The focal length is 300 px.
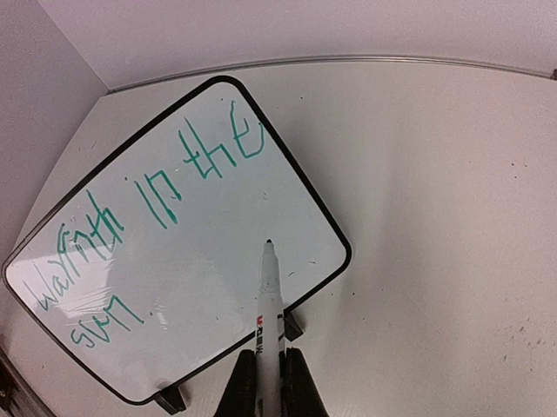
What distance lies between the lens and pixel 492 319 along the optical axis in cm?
22.6

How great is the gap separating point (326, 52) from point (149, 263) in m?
0.496

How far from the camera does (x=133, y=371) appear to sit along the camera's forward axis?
10.05 inches

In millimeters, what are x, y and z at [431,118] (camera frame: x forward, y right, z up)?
(360, 220, 126)

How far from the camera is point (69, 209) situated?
214mm

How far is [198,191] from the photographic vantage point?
23.7 cm

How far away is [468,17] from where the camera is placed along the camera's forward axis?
351mm

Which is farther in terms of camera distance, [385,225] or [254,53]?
[254,53]

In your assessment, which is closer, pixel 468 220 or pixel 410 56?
pixel 468 220

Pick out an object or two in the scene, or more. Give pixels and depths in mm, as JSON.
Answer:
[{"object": "white marker", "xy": [269, 314], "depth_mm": 101}]

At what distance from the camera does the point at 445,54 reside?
1.414 feet

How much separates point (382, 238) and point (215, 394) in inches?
9.75

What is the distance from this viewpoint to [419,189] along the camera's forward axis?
12.53 inches

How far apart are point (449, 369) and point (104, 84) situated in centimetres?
103.5

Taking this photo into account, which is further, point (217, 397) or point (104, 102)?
point (104, 102)

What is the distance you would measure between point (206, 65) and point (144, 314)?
0.582 metres

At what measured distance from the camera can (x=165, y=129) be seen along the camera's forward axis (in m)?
0.221

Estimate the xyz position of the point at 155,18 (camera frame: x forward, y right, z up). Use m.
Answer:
(0.531, -0.255, 0.419)
